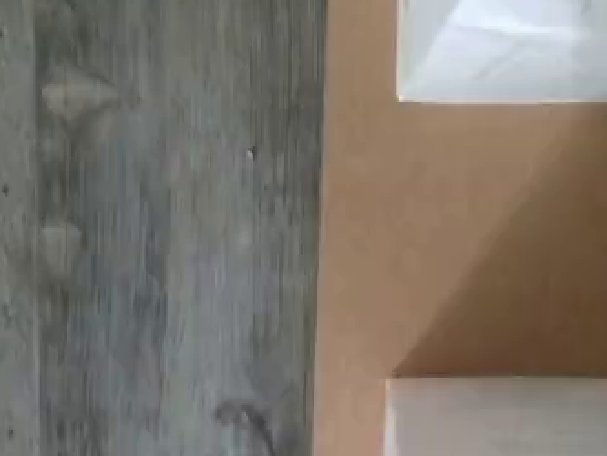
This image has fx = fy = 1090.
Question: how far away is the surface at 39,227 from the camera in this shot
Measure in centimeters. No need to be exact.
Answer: Depth: 36 cm.

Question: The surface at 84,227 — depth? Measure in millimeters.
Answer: Depth: 365 mm.

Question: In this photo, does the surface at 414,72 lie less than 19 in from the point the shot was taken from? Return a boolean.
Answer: true

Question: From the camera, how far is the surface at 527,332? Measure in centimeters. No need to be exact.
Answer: It's about 29 cm away.

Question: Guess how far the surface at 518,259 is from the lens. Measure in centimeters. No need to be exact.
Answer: About 29 cm from the camera.

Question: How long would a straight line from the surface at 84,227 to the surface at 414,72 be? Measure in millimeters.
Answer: Close to 162 mm.

